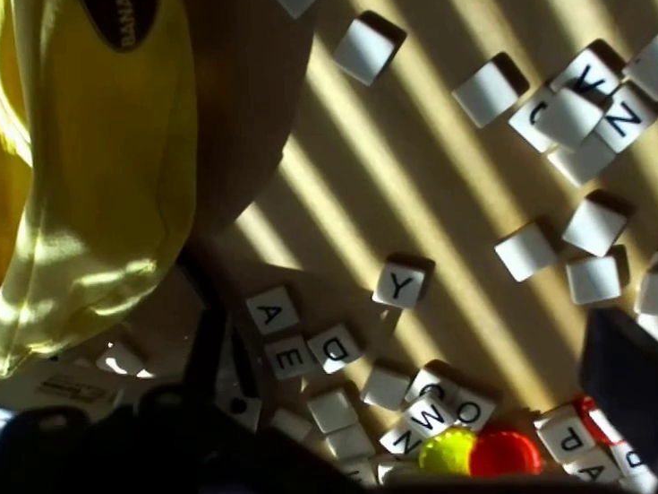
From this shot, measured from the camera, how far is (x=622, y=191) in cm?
26.8

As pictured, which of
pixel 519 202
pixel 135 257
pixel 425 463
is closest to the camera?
pixel 135 257

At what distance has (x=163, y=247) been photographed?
260 mm

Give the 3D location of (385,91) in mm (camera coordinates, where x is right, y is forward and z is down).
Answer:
(22, 264, -62)

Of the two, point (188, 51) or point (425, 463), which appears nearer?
point (188, 51)

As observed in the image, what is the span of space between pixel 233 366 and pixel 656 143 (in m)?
0.20

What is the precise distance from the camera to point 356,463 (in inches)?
12.37

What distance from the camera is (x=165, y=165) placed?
25.7 centimetres

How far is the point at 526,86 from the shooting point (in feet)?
0.85

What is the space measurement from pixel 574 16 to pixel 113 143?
0.576ft

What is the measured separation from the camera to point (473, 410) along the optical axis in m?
0.30

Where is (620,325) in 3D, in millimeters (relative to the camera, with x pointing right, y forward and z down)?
(63, 148, 17)

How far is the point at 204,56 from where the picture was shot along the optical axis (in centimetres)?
26.5

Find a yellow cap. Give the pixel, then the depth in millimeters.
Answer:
[446,452], 304 millimeters

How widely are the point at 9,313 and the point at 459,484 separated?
0.19 m

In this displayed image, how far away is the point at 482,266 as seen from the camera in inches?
11.17

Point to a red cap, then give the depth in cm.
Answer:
(506, 454), 30.1 cm

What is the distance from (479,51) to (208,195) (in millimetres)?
125

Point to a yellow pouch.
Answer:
[105,146]

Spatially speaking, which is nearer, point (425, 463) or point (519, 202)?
point (519, 202)
